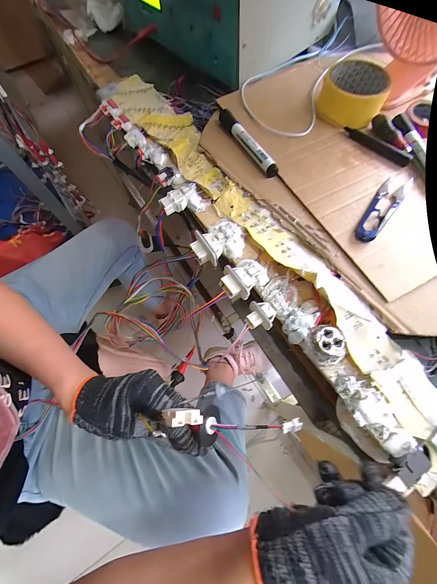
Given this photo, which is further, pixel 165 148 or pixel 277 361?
pixel 277 361

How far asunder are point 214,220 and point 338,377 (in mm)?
224

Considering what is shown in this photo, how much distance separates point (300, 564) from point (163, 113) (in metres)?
0.54

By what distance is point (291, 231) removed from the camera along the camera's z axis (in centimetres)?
28.6

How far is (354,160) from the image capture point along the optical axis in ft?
1.07

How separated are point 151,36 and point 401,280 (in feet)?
1.91

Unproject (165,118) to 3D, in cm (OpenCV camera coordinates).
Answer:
(-8.2, -26.7, 36.9)

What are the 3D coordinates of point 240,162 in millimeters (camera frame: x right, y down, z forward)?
(30, -174, 323)

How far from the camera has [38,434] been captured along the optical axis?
367 mm

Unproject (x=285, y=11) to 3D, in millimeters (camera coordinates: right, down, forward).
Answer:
(102, -426, 364)

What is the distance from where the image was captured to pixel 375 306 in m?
0.25

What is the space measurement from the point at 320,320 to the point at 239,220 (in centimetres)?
15.2

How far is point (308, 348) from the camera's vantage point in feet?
0.77

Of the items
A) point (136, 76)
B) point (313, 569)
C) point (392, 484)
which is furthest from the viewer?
point (136, 76)

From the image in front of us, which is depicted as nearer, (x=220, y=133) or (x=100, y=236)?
(x=220, y=133)

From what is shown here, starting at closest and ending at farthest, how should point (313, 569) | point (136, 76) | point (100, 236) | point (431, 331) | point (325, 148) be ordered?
point (313, 569)
point (431, 331)
point (325, 148)
point (136, 76)
point (100, 236)

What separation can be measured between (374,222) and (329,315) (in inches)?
5.45

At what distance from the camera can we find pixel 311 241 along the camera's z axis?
0.905 feet

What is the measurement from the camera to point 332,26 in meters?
0.46

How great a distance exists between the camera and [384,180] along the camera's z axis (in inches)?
12.38

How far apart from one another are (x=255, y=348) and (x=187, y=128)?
0.59 meters

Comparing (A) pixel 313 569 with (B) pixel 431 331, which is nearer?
(A) pixel 313 569

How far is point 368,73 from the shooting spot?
349mm
